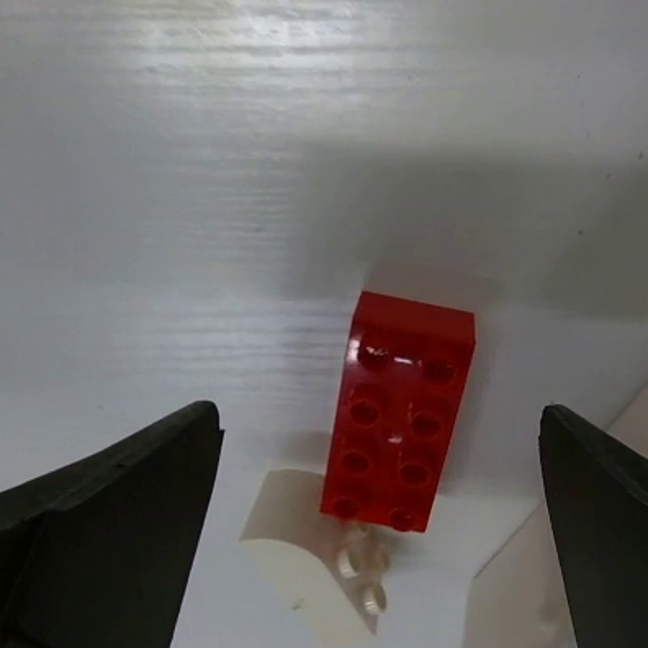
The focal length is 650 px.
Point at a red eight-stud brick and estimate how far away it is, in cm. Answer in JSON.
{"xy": [403, 414], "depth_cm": 16.8}
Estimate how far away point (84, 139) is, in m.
0.162
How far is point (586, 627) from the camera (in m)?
0.110
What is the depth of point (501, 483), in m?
0.198
